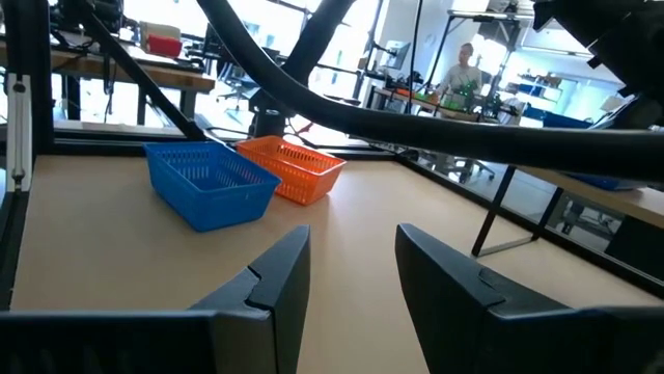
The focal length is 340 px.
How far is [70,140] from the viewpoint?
1.555ft

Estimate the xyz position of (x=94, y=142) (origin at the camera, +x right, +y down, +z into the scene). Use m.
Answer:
(-0.339, -0.066, 0.486)

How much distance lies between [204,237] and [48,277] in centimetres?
13.6

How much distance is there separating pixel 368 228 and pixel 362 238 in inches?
1.40

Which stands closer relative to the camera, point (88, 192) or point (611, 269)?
point (88, 192)

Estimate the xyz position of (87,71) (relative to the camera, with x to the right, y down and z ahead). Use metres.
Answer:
(-0.852, -0.412, 1.184)

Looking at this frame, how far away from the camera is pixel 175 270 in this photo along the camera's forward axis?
31.0cm

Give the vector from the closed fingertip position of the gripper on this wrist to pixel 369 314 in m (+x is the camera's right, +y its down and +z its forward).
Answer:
(0.027, 0.100, 0.212)

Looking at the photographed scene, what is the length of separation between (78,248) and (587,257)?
713 millimetres

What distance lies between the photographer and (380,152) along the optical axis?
0.86 meters

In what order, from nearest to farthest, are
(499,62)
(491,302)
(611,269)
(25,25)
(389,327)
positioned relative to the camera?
1. (491,302)
2. (389,327)
3. (25,25)
4. (611,269)
5. (499,62)

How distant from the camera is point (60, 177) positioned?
41.1cm

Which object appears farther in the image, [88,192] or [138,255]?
[88,192]

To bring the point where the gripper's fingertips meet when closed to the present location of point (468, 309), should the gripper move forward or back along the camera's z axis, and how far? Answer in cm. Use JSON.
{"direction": "back", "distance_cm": 4.2}

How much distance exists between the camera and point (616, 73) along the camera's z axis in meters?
0.32

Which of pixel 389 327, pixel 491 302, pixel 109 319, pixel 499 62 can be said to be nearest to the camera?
pixel 109 319

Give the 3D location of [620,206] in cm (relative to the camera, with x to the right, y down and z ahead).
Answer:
(30.2, 1.8, 35.0)

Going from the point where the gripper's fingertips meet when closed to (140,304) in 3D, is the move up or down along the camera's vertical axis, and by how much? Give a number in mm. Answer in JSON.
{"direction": "down", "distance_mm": 72}

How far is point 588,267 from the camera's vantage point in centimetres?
55.0

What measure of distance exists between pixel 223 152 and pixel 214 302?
45.4 centimetres

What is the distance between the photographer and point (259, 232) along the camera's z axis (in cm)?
40.8

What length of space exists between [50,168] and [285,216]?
0.30 meters

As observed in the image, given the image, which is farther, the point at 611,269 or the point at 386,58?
the point at 386,58

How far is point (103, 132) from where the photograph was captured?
53.1 cm

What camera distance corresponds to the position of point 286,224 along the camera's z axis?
44.1 cm

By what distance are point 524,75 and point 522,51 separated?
9.44 inches

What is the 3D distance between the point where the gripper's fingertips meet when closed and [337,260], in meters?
0.29
